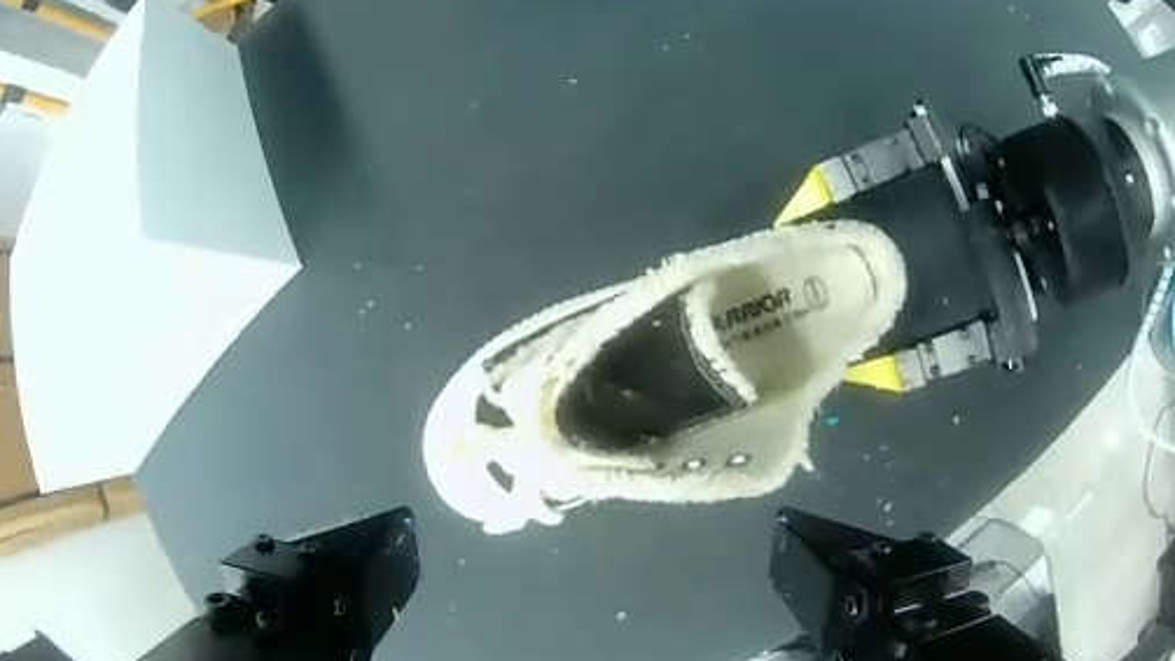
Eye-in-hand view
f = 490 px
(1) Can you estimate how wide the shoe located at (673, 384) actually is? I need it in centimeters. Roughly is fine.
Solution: 8 centimeters
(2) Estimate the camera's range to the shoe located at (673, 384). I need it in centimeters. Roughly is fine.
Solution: 19 centimeters
